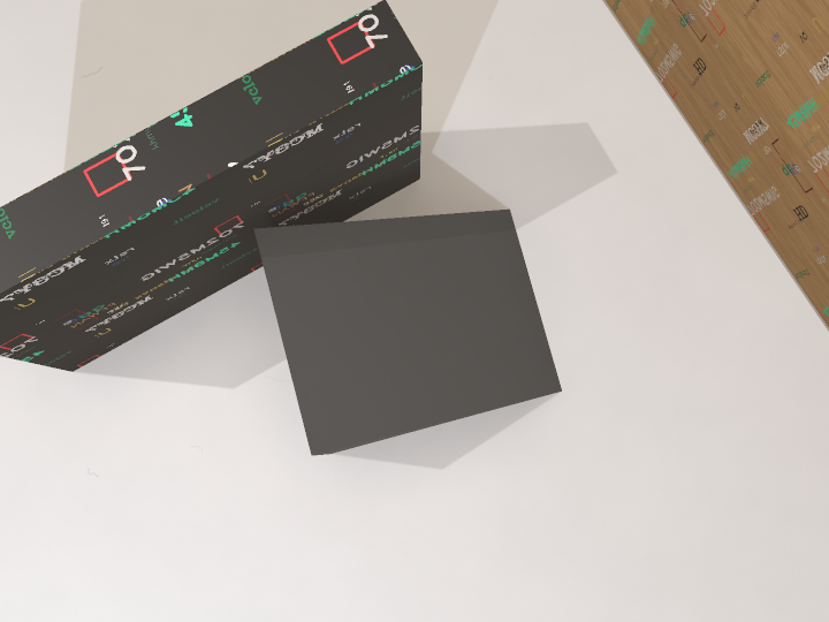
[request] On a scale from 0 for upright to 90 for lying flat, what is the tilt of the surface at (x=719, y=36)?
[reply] roughly 0°
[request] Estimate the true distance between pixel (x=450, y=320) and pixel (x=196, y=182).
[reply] roughly 17 cm
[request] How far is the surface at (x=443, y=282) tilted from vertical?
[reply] roughly 50°
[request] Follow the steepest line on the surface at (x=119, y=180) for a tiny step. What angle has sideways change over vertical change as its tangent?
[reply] roughly 90°
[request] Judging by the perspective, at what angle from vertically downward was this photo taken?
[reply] roughly 7°
